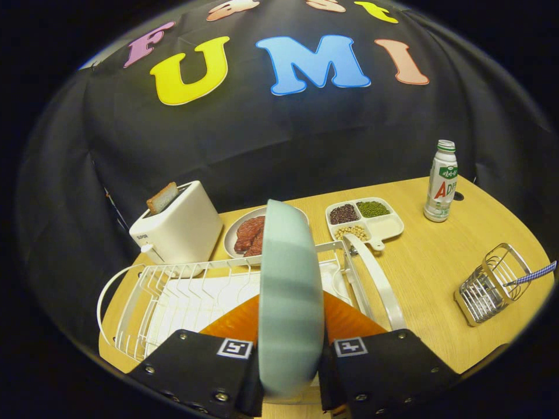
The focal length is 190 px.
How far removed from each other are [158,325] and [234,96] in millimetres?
722

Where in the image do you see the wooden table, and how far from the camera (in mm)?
(430, 262), 243 mm

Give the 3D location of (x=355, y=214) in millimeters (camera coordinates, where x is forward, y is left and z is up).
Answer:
(412, -173, -12)

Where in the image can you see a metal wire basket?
(488,288)

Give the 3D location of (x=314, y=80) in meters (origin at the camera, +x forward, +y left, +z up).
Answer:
(0.477, -0.099, 0.490)

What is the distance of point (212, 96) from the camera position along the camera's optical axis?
49.7 cm

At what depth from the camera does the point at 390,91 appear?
0.47m

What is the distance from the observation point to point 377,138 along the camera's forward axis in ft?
1.89

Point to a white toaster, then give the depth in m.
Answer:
(177, 227), 0.328 m

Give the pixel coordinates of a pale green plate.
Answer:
(290, 291)

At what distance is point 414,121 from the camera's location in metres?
0.52

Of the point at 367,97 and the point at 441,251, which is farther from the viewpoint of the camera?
the point at 367,97

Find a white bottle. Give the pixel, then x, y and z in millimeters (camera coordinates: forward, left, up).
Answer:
[441,181], at (273, -316, 68)

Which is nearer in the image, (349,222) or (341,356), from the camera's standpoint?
(341,356)

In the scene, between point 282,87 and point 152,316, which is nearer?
point 152,316

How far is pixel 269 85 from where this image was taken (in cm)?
48.9

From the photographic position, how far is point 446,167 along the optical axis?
25.0 cm

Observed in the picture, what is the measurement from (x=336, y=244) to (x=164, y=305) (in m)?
0.36

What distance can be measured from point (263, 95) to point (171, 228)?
0.52 meters

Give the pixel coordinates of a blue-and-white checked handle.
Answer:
(535,274)

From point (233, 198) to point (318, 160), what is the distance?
339 millimetres

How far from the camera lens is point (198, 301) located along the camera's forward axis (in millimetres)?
286

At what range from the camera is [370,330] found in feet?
0.23
